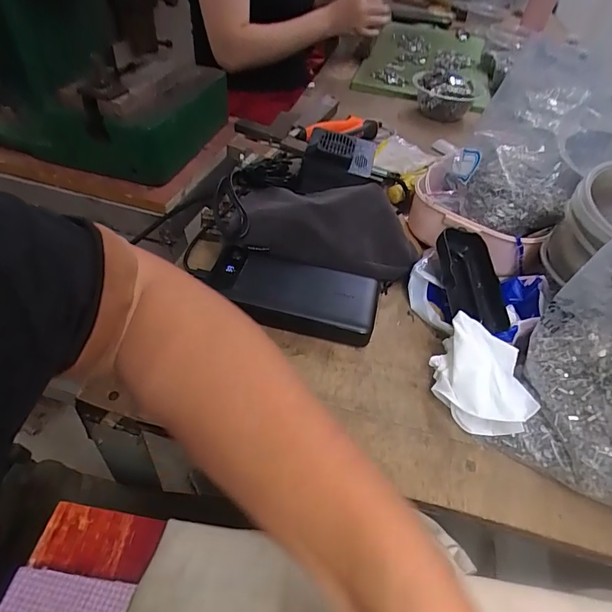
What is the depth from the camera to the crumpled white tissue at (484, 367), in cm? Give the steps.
Opposite edges: (432, 356), (527, 421)
Real size across the line of sight ≈ 9.0 cm
Size in pixels = sqrt((527 - 432)^2 + (421 - 356)^2) = 115 px
Focal length ≈ 430 px
Depth = focal length * real size / size in pixels = 430 * 9.0 / 115 = 33.7 cm
